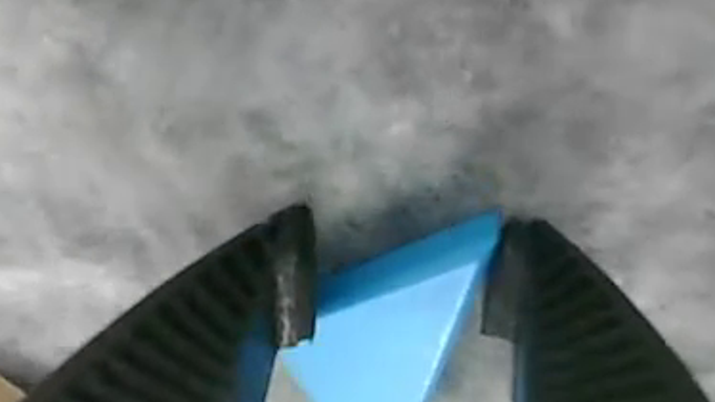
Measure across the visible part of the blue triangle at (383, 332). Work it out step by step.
Real size ~ 1.8 cm
Opposite edges: (320, 302), (446, 362)
Size in the image = sqrt((446 - 320)**2 + (362 - 302)**2) = 140 px
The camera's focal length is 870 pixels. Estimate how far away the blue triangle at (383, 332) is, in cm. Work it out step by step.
Depth = focal length * real size / size in the image = 870 * 1.8 / 140 = 11.2 cm
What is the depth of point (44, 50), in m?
0.110
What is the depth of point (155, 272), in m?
0.125
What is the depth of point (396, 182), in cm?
11.5
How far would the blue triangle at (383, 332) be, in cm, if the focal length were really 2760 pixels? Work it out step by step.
Depth = focal length * real size / size in the image = 2760 * 1.8 / 140 = 35.5 cm
